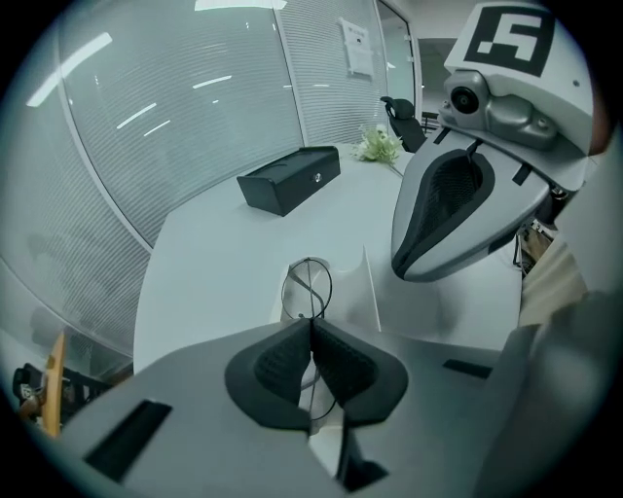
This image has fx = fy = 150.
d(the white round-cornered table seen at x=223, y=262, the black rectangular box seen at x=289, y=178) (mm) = 211
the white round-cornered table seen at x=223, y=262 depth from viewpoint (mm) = 251
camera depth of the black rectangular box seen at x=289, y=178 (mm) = 286
